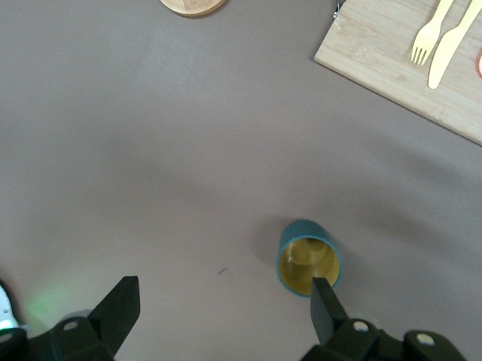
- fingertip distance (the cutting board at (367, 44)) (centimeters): 39.5
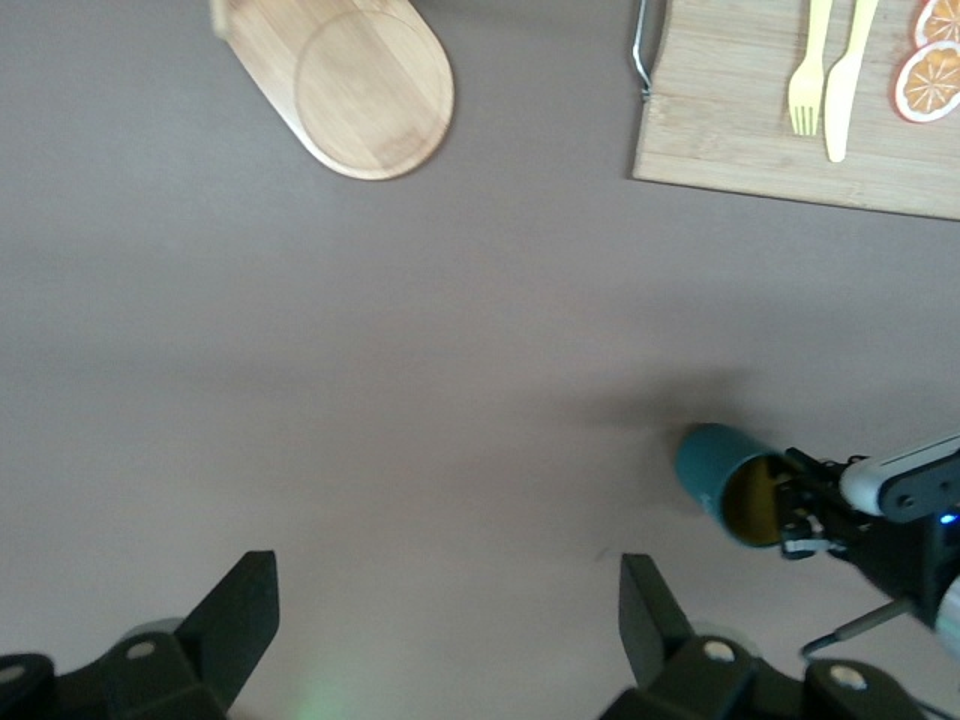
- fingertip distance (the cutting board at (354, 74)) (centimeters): 43.8
